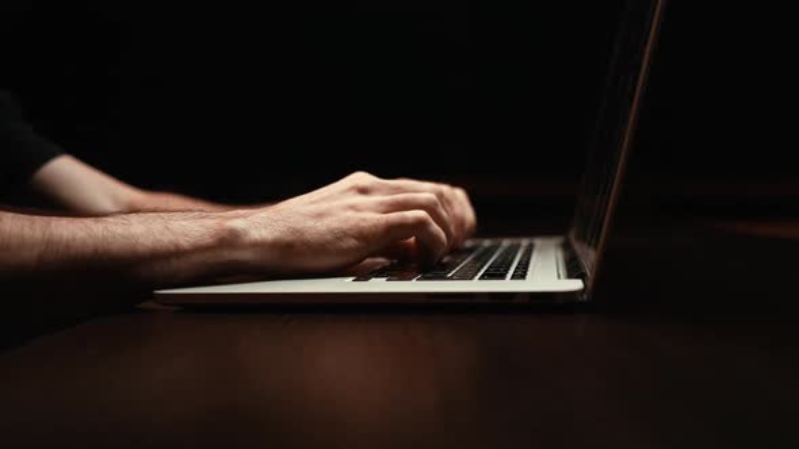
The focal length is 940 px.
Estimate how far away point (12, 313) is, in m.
0.414
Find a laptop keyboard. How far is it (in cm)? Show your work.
Position in the image: (466, 264)
Endpoints: (354, 279), (531, 256)
Apparent span = sqrt((531 - 354)^2 + (279 - 256)^2) = 178 px
True span: about 10.0 cm
Distance = focal length * true span / apparent span = 940 * 10.0 / 178 = 52.8 cm
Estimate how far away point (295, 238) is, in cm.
46.8
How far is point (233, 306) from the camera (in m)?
0.437
